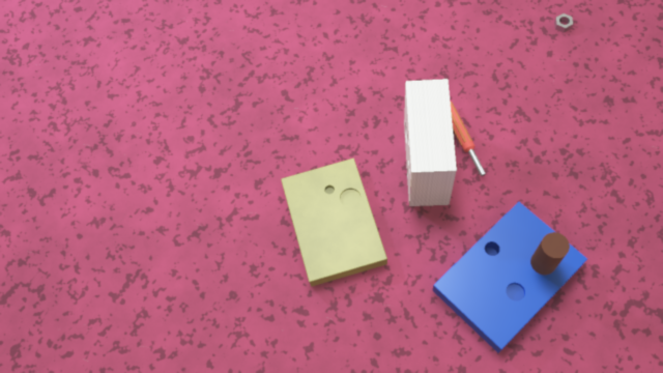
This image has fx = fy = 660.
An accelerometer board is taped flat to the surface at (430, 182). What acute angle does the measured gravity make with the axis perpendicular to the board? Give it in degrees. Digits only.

90

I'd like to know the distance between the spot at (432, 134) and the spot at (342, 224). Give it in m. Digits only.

0.139

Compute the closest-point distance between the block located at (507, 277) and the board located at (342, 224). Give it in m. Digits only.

0.055

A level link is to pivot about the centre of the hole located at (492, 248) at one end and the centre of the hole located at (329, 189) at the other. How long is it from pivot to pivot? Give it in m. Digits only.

0.187

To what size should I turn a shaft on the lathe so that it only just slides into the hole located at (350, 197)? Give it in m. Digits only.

0.023

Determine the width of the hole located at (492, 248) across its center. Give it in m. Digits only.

0.016

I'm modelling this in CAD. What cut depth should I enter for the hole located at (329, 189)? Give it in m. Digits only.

0.007

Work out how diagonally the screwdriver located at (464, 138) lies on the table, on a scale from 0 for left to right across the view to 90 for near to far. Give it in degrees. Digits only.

70

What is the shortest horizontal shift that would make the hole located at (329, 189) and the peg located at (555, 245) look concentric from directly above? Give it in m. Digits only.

0.240

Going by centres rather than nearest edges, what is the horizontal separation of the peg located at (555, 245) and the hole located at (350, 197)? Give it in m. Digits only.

0.215

